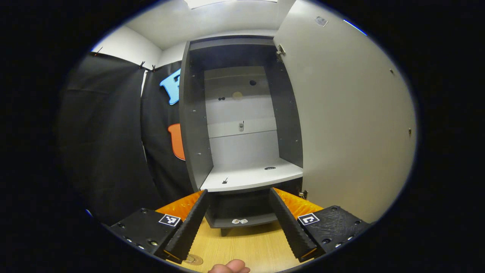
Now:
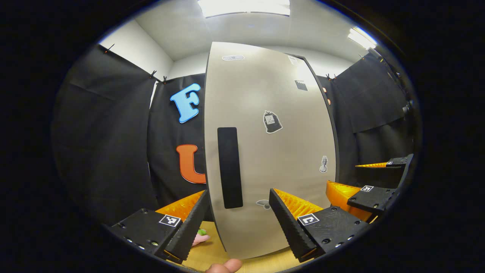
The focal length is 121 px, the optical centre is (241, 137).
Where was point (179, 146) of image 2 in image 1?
[170, 126]
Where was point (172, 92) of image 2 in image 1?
[161, 78]
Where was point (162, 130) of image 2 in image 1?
[154, 114]
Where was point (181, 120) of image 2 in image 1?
[171, 102]
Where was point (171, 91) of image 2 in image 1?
[160, 77]
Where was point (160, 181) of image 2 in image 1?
[155, 162]
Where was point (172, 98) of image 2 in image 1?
[161, 84]
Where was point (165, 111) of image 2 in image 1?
[156, 96]
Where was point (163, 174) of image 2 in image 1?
[158, 154]
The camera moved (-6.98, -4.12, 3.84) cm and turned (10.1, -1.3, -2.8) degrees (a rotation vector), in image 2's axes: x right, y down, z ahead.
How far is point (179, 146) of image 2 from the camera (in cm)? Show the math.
Same point in image 1: (170, 126)
Lens distortion: too large to triangulate
Depth by eye ≈ 69.3 cm
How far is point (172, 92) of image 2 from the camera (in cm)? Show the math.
Same point in image 1: (161, 78)
Lens distortion: too large to triangulate
Depth by eye ≈ 78.3 cm
